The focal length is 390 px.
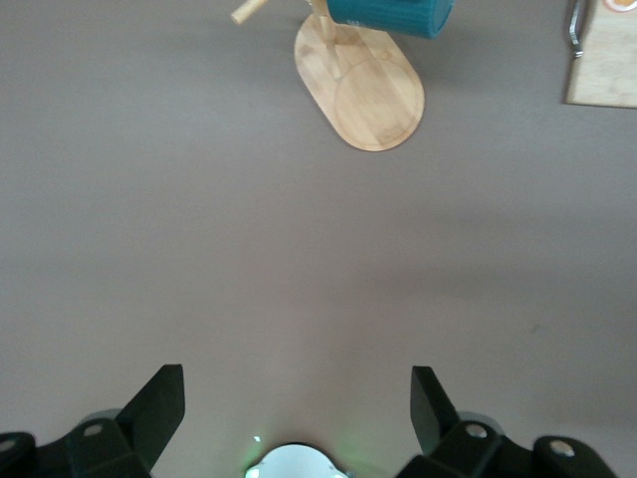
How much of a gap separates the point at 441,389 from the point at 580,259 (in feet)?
1.959

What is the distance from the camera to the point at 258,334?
659 mm

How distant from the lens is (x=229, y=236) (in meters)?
0.623

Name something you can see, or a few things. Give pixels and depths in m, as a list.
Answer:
- rack (364, 95): 0.555 m
- cup (394, 16): 0.333 m

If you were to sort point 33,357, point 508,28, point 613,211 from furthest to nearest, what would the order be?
point 33,357 → point 613,211 → point 508,28

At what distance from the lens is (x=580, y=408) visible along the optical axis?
0.658 metres

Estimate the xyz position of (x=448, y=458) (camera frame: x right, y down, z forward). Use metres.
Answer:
(0.030, 0.051, 0.091)

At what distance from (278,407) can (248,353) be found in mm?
118

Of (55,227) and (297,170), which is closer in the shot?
(297,170)

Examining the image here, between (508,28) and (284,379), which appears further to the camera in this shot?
(284,379)

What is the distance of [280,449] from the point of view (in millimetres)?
696

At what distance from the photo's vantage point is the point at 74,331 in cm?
67.7

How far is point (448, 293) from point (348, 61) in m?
0.387

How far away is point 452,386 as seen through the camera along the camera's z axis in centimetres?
66.2

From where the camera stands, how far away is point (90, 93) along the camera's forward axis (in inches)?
23.02

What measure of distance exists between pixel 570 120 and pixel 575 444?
0.596 metres

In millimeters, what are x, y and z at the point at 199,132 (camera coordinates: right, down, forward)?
(-187, -169, 589)

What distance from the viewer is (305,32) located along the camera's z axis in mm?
541
